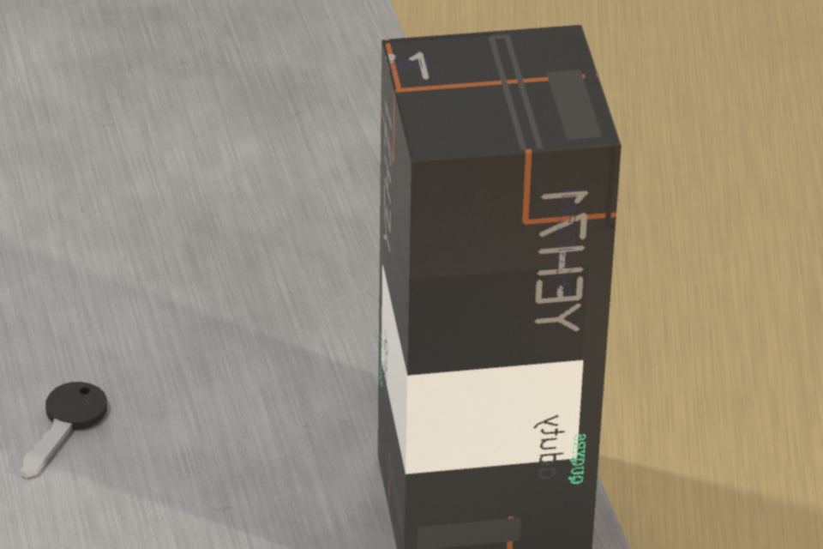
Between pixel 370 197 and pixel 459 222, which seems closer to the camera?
pixel 459 222

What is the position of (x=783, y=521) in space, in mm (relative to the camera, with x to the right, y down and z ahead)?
(133, 88, 1098)

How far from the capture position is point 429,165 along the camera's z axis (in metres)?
0.95

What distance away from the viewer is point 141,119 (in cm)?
127.4

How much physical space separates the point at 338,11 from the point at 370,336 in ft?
0.71

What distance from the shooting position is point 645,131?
1275mm

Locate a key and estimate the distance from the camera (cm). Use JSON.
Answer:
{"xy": [66, 417], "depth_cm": 112.7}

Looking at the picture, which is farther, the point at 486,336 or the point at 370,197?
the point at 370,197

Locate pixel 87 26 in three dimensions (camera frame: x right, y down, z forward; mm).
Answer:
(-140, -107, 1325)

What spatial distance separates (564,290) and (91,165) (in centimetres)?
31.8

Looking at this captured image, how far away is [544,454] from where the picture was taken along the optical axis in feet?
3.40

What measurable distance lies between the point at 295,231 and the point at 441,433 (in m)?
0.21

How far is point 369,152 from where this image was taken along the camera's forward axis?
125.9cm

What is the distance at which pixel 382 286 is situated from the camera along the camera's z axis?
105.5cm

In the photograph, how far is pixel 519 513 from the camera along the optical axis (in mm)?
1054

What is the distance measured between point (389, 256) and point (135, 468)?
147mm

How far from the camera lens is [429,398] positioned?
101.4 centimetres

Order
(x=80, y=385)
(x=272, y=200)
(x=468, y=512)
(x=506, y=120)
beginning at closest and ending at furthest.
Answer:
(x=506, y=120)
(x=468, y=512)
(x=80, y=385)
(x=272, y=200)
